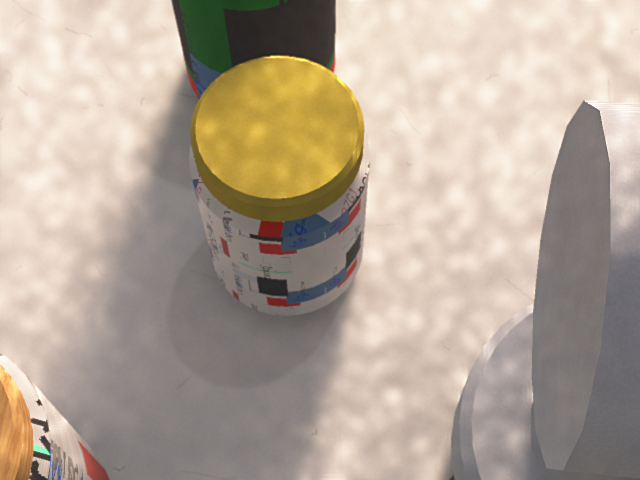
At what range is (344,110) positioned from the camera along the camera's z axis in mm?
345

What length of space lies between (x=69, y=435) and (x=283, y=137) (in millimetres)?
119

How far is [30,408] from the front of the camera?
297mm

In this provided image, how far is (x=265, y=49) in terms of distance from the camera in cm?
40.3

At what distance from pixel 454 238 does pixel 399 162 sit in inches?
1.70

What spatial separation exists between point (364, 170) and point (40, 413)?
0.444 ft

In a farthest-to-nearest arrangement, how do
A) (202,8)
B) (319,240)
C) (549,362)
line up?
(202,8)
(319,240)
(549,362)

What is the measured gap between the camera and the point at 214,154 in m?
0.34

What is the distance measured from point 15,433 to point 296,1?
0.19 metres

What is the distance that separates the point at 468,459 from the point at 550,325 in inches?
4.48

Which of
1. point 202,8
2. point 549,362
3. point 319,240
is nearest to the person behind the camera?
point 549,362

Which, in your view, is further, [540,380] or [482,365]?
[482,365]

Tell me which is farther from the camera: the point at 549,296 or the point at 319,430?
the point at 319,430

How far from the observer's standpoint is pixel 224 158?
13.29 inches

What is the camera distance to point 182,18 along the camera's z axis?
40.6 cm

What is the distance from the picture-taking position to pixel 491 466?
0.36m

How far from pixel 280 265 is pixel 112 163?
12.2 cm

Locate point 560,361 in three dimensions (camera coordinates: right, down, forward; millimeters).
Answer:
(58, 29, 248)

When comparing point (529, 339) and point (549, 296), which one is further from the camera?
point (529, 339)

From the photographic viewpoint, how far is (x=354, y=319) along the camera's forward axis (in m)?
0.42

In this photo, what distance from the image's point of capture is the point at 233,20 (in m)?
0.39

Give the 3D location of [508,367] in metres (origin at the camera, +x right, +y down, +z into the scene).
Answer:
(0.069, 0.047, 0.376)

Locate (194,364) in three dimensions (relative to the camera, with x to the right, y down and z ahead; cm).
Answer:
(-5.1, 5.0, 41.4)
